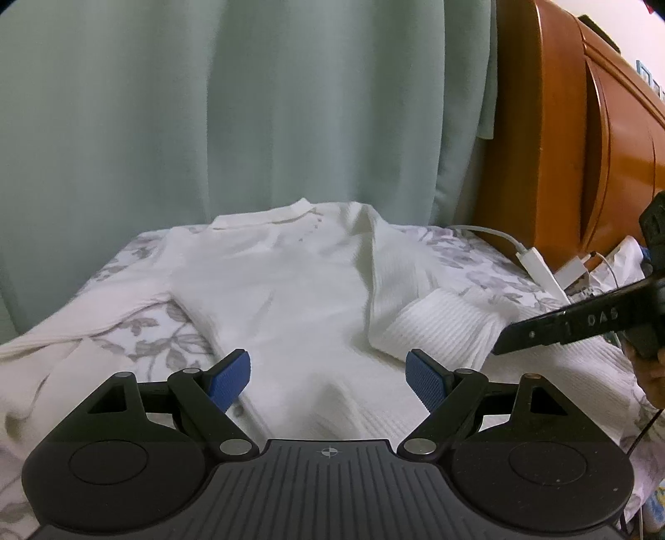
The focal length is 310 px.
Q1. Based on this photo, what's the distance between the surface at column 156, row 43 and the white ribbed knit sweater at column 299, row 299?
[A] 13.5 in
[B] 19.0 in
A1. [B]

Q2. Guess how far the surface at column 232, row 315 is from the lens.
[A] 5.4 in
[B] 10.1 in
A2. [B]

Q3. So how far away from us is the white ribbed knit sweater at column 299, row 299 in this picture?
[A] 23.6 in
[B] 46.2 in
[C] 12.0 in
A3. [C]

Q4. Compare the depth of the surface at column 156, row 43 and the surface at column 489, row 106; which is closer to the camera?
[A] the surface at column 156, row 43
[B] the surface at column 489, row 106
A4. [A]

